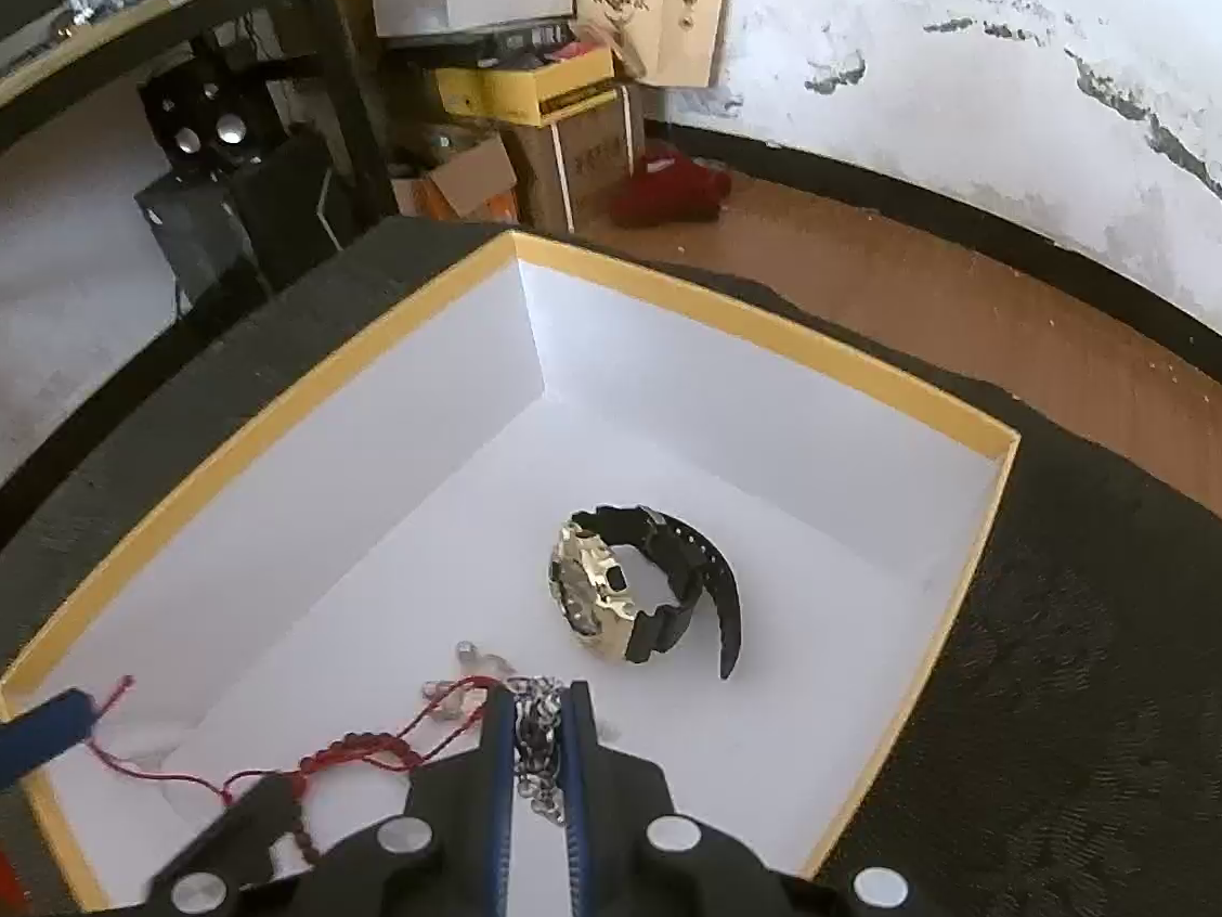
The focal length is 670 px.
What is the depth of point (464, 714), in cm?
27.4
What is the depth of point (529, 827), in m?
0.245
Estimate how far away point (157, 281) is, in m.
1.112
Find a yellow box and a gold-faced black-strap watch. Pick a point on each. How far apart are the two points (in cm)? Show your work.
Yellow box: at (508, 95), depth: about 102.8 cm
Gold-faced black-strap watch: at (586, 580), depth: about 25.5 cm
Offset across the image: about 84.7 cm
Depth offset = 102.8 - 25.5 = 77.3 cm
Distance = sqrt(offset across the image^2 + depth offset^2) = sqrt(84.7^2 + 77.3^2) = 114.7 cm
